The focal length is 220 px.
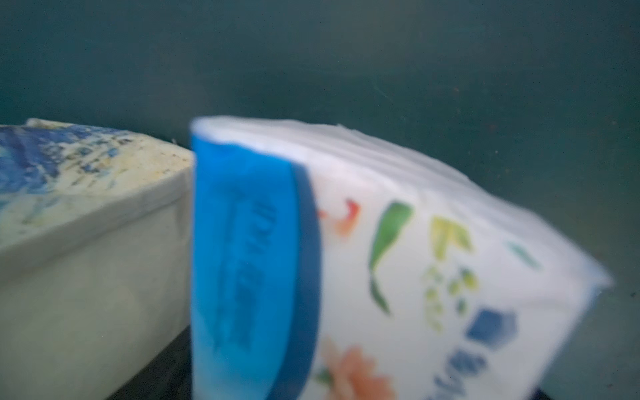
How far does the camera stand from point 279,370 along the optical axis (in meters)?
0.088

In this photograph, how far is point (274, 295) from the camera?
0.104m

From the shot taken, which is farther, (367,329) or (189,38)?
(189,38)

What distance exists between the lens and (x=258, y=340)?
2.87 inches

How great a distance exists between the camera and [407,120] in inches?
4.23

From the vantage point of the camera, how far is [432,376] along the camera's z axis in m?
0.094

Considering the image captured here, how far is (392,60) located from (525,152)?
0.073 metres

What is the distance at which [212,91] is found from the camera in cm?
11.9

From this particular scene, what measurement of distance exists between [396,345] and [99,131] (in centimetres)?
18.9

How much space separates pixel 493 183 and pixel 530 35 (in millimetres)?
59

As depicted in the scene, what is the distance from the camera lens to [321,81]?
0.109 m

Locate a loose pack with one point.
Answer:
(381,259)

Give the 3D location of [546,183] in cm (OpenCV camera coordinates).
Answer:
(10.6, -0.4, 10.4)

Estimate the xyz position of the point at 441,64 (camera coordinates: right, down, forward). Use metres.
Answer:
(0.055, -0.053, 0.100)

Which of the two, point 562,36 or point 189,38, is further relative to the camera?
point 189,38

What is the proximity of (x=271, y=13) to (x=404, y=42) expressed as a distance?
6.3 centimetres

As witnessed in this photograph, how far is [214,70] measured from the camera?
0.117 meters
